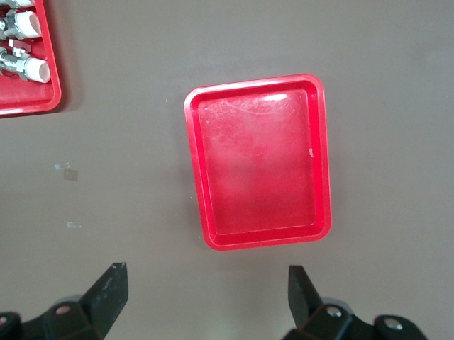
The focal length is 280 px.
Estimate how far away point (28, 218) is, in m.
0.596
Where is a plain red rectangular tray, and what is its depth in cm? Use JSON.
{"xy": [257, 131], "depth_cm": 55.0}
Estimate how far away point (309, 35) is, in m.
0.515
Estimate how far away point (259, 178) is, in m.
0.569
